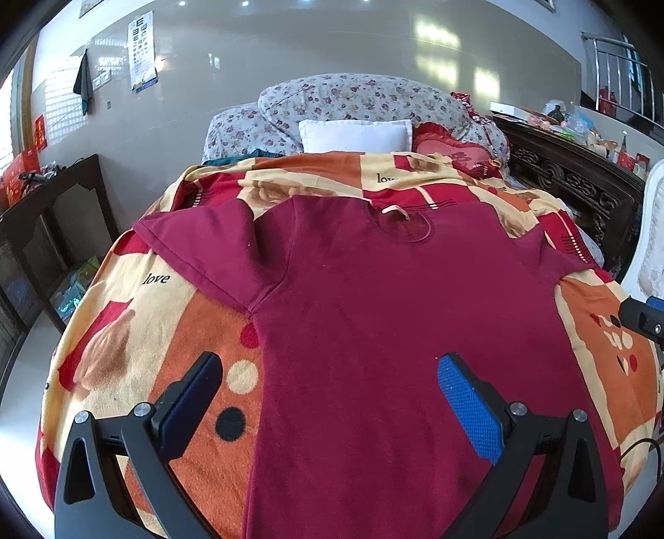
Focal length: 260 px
What's the distance to the point at 515,416 from the camera position, in inches? Digits only. 2.2
Work out how far the point at 340,276 is from the camera's viewpoint. Give it in inches. Digits only. 11.3
What depth does the camera see the point at 342,236 at, in inches? Digits only. 12.7
How far into the scene is the point at 391,352, counting from the camera, in inches? Digits only. 9.1
is the point at 219,413 further away than 3 inches from cam
(Y/N) Y
Looking at this photo, is the point at 298,329 farther from the camera than the point at 311,387? (Y/N) Y
